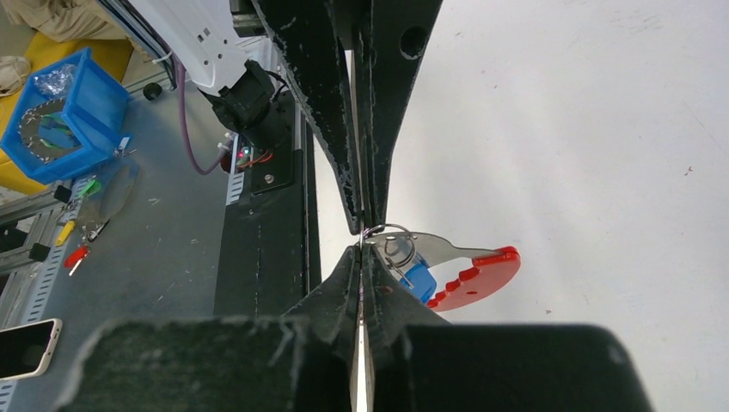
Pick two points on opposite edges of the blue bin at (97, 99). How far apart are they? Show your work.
True span ~ 24.3 cm
Edges: (17, 164), (113, 79)
Span in pixels = sqrt((113 - 17)**2 + (164 - 79)**2) = 128 px
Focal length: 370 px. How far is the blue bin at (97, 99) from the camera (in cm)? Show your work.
Distance = focal length * true span / span in pixels = 370 * 24.3 / 128 = 70.2 cm
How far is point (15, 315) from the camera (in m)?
0.608
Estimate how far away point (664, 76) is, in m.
0.429
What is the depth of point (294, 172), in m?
0.546
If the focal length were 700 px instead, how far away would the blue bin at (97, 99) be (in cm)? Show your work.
Distance = focal length * true span / span in pixels = 700 * 24.3 / 128 = 132.9 cm
